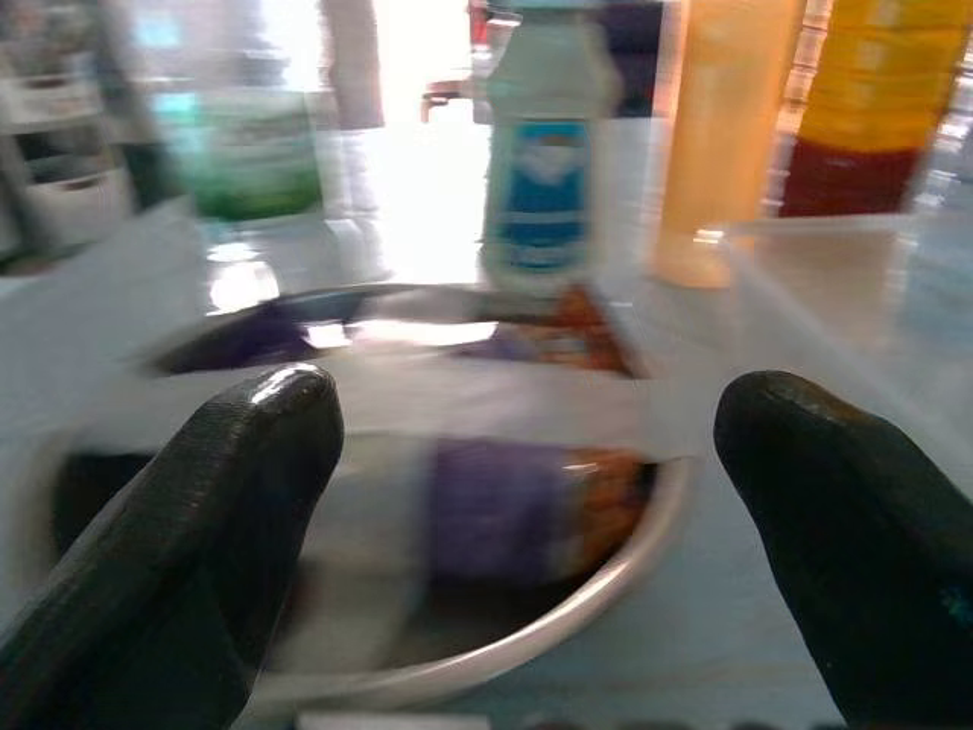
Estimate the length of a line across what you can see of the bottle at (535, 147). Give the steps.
Actual span ≈ 4.8 cm
Endpoints: (491, 146), (599, 149)
Span in the image = √((599 − 491)² + (149 − 146)²) = 108 px
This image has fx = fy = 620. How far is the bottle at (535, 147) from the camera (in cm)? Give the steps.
Distance from the camera = focal length × actual span ÷ span in the image = 620 × 4.8 ÷ 108 = 27.6 cm
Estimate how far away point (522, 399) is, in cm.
16.4
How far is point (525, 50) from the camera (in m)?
0.246
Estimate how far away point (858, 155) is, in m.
0.299
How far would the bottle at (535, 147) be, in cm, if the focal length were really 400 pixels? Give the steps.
Distance from the camera = focal length × actual span ÷ span in the image = 400 × 4.8 ÷ 108 = 17.8 cm
